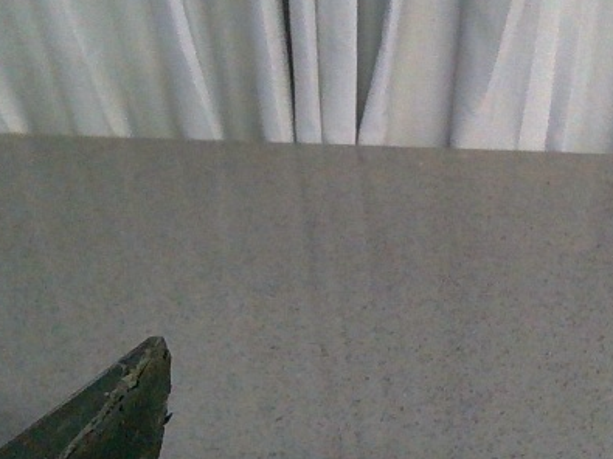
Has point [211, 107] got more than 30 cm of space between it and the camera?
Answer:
Yes
